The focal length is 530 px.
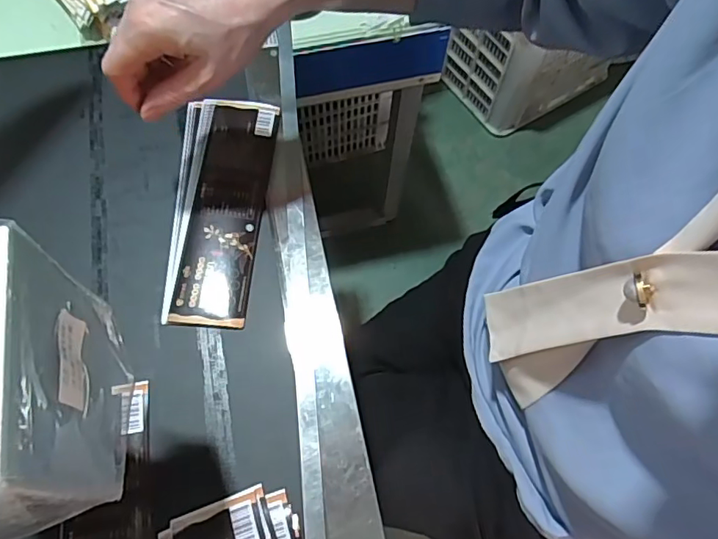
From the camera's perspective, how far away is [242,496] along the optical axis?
394 millimetres

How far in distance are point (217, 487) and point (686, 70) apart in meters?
0.401

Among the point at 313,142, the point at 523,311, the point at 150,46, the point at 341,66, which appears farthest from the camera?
the point at 313,142

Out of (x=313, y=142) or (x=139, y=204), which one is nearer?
(x=139, y=204)

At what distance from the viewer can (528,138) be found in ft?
4.420

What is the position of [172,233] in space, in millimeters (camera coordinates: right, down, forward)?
(-171, -33, 485)

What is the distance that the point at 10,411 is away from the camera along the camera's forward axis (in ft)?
0.569

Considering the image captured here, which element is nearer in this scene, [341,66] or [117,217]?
[117,217]

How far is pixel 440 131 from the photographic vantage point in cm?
138.7

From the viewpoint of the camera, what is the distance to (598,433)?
36.8 cm

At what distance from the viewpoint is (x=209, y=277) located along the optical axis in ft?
1.508

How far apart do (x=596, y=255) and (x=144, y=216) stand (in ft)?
1.266

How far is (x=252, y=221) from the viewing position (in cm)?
48.8

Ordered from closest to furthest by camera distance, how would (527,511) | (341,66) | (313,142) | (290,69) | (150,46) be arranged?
(150,46), (527,511), (290,69), (341,66), (313,142)

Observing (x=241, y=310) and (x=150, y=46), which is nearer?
(x=150, y=46)

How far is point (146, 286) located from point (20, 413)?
0.978 feet

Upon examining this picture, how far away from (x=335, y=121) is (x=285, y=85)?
2.117 ft

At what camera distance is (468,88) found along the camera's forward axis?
1374 millimetres

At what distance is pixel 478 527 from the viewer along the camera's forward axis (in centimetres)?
50.5

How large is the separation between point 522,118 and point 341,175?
1.600 feet

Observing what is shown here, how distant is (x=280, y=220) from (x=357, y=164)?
34.22 inches

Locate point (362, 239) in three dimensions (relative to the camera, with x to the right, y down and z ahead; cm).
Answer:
(0.8, -6.9, 123.2)

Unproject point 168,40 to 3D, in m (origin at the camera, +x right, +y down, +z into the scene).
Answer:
(-0.128, -0.154, 0.355)
